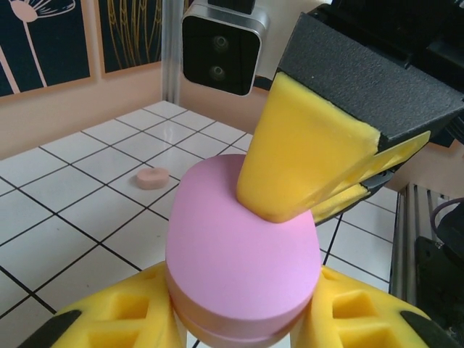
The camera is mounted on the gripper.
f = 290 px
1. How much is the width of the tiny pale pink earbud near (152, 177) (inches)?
1.6 in
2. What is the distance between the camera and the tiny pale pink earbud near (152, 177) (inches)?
20.8 in
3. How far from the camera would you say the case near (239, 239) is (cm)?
7.2 cm
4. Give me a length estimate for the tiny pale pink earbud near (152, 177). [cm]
5.9 cm
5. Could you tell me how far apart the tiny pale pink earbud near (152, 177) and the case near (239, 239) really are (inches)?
18.8 in
